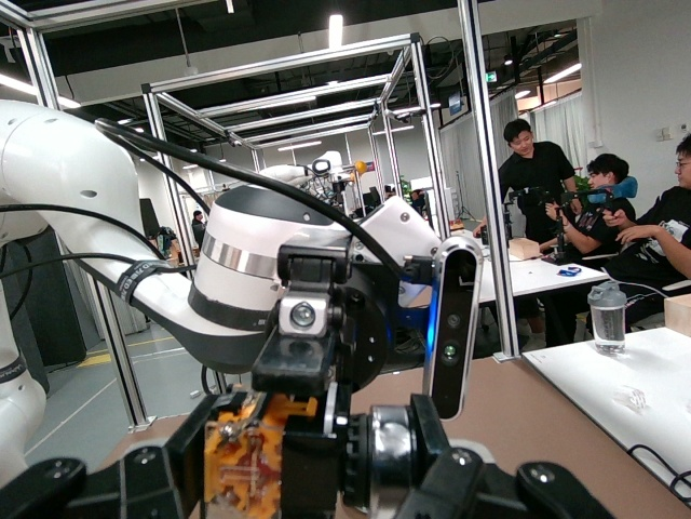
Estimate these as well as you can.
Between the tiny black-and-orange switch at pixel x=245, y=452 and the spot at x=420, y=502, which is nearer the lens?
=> The spot at x=420, y=502.
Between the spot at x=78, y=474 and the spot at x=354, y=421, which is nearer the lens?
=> The spot at x=78, y=474.
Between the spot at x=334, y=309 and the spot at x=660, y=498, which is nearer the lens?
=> The spot at x=334, y=309.
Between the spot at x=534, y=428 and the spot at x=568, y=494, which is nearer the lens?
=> The spot at x=568, y=494.
